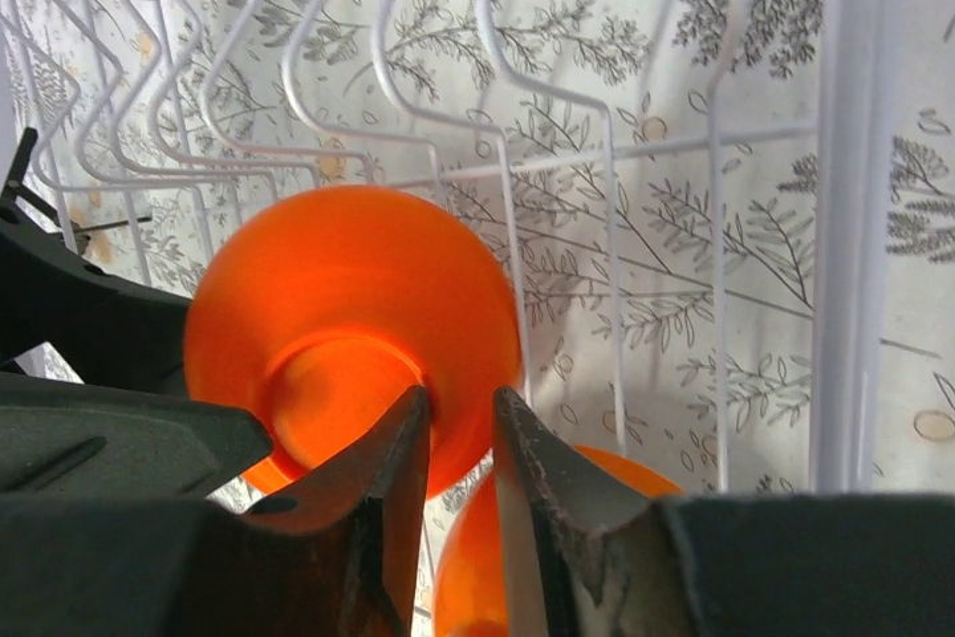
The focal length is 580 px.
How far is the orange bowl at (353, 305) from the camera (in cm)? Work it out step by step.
Actual size ≈ 9.5 cm
Edge pixels: (185, 335), (517, 343)
Size in pixels = √((517 - 185)² + (343 - 335)²) = 332 px
Distance = focal length · actual size / size in pixels = 580 · 9.5 / 332 = 16.6 cm
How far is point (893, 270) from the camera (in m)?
0.142
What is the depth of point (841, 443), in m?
0.158
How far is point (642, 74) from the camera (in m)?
0.167
